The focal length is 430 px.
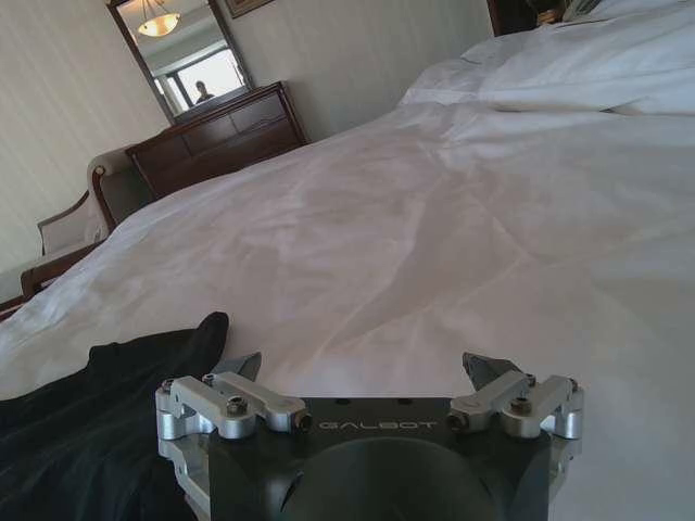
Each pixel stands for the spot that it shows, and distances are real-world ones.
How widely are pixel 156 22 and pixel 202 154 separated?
3.263 ft

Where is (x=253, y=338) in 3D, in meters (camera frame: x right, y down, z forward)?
(-0.085, 0.070, 0.407)

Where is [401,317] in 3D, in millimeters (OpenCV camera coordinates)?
(45, 40, 324)

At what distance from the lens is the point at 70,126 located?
316.8 cm

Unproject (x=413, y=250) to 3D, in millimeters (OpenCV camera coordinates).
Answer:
(72, -15, 431)

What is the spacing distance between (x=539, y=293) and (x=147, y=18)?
3.455 m

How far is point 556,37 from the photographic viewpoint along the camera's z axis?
0.735m

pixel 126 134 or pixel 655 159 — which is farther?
pixel 126 134

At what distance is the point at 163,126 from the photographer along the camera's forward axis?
10.488 ft

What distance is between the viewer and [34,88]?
305.4 centimetres

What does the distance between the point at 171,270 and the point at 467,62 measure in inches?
43.38

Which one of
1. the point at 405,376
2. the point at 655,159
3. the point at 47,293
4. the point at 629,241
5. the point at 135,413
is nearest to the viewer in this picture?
the point at 405,376

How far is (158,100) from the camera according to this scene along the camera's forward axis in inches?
121.56

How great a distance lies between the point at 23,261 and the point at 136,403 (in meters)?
4.038

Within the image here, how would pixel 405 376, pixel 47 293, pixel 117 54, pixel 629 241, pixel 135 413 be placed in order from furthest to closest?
pixel 117 54 → pixel 47 293 → pixel 135 413 → pixel 629 241 → pixel 405 376

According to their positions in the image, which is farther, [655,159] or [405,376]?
[655,159]

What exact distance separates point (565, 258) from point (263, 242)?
403 millimetres

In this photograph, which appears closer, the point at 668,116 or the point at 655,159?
the point at 655,159

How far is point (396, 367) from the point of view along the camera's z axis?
0.876 feet

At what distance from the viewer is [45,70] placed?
3015mm

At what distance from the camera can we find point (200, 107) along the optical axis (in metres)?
3.130

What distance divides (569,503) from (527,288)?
0.479 feet

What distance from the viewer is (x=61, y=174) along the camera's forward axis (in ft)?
10.814
